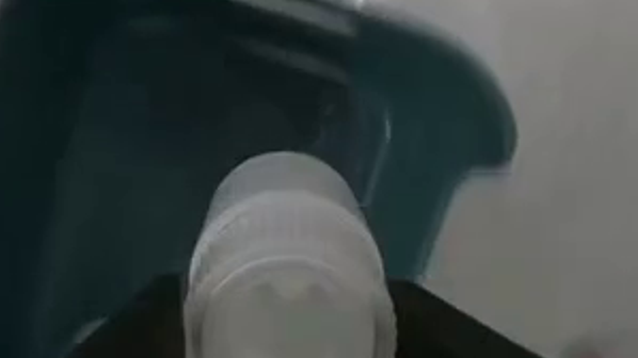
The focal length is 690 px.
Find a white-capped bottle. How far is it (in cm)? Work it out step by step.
Location: (286, 320)
Edge pixels: (186, 295), (389, 295)
Apparent span = 389 - 186 = 203 px
True span ≈ 2.9 cm
Depth = focal length * true span / apparent span = 690 * 2.9 / 203 = 9.9 cm
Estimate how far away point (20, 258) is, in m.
0.250
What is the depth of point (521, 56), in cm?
25.7
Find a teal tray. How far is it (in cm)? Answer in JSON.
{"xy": [26, 182], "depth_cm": 24.0}
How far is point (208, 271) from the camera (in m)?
0.102
